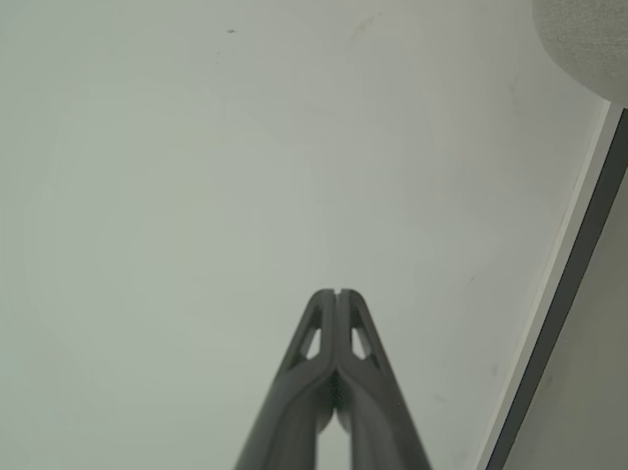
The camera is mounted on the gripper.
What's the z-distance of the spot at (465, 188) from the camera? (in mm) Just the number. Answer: 658
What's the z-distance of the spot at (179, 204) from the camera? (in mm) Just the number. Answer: 660
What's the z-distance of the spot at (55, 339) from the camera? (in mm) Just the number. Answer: 744
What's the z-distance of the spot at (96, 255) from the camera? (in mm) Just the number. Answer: 687
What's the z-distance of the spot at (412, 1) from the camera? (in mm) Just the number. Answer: 558
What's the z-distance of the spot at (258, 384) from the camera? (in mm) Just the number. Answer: 804
